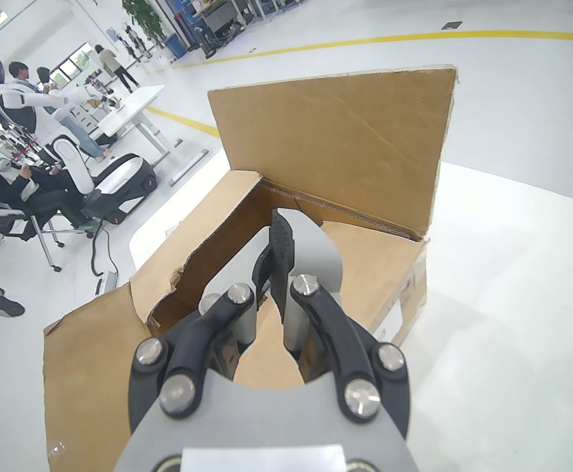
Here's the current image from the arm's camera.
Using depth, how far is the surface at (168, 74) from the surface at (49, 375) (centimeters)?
Roughly 629.0 cm in a straight line.
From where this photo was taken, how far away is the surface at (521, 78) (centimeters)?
Approximately 120.1 cm.
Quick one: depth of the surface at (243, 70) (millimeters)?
I'd say 3060 mm.
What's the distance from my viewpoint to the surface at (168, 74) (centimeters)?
I'd estimate 486.6 cm.
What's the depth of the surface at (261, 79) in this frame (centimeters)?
260.6 cm, roughly.
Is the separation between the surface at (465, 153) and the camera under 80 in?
Yes.
